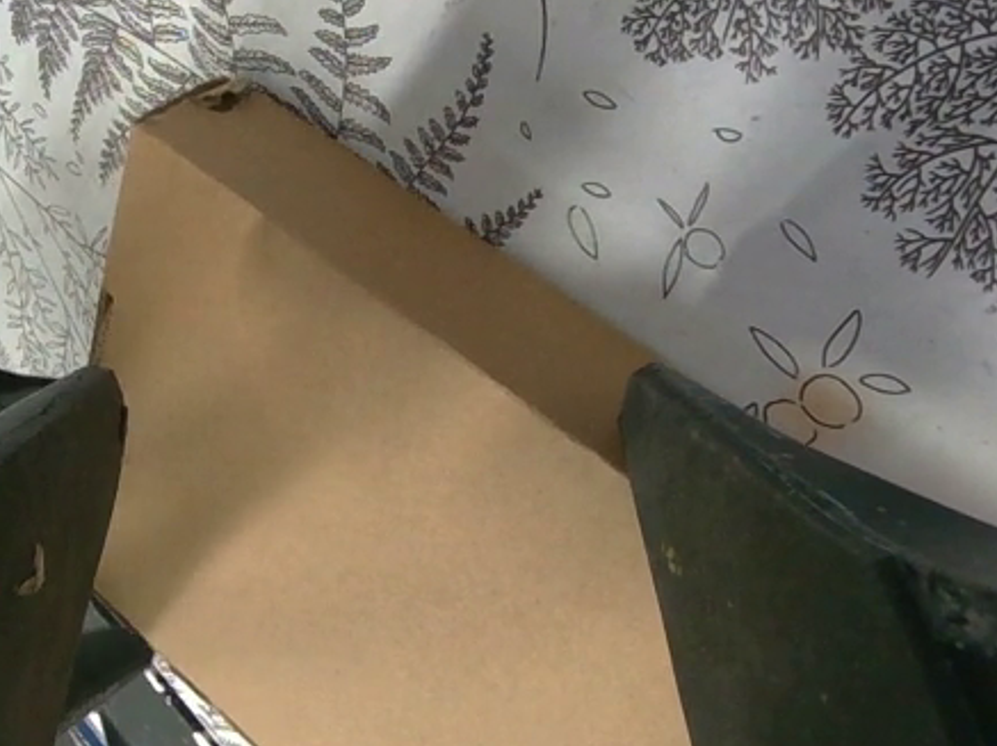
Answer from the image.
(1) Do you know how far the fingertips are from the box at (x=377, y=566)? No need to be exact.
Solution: 2 in.
